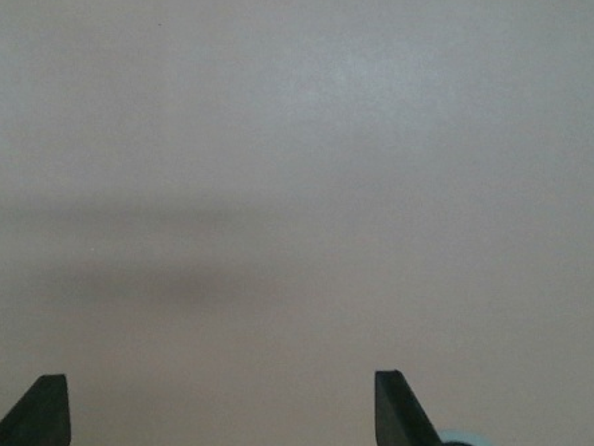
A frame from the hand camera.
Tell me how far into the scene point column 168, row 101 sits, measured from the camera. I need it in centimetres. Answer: The camera is 58.2 centimetres from point column 168, row 101.
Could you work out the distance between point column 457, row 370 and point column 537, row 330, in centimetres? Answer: About 10.4 centimetres, straight-line.
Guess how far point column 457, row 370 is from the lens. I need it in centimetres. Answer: It's about 64.9 centimetres away.
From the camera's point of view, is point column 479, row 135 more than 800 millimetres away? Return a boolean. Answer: False
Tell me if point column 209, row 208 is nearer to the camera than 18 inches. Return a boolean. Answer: False
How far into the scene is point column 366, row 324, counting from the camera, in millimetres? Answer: About 635 millimetres from the camera.
